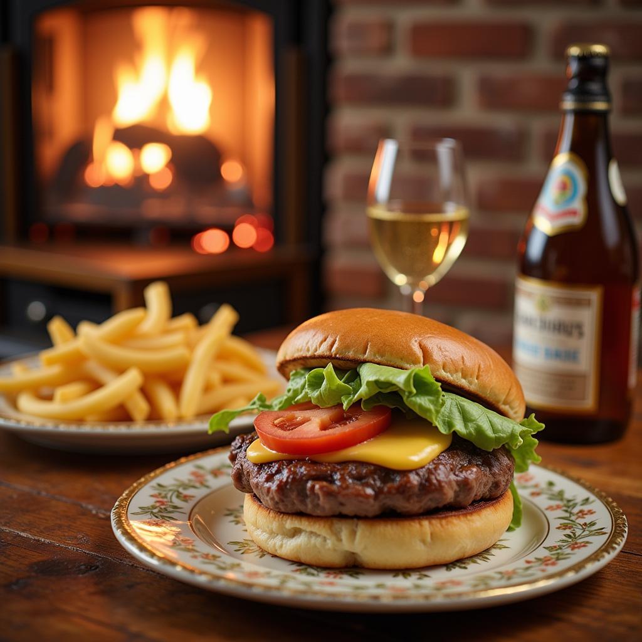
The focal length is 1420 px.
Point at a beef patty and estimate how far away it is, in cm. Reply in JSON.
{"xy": [372, 483], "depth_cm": 57.4}
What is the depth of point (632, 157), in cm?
118.9
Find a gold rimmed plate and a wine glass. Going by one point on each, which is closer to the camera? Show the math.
Gold rimmed plate: at (235, 566), depth ~ 56.5 cm
Wine glass: at (418, 212), depth ~ 88.1 cm
Compare the depths: 56.5 < 88.1
Closer to the camera: gold rimmed plate
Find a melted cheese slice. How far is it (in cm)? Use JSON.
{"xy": [379, 448], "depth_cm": 58.6}
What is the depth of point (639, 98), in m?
1.173
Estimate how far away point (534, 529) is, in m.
0.634
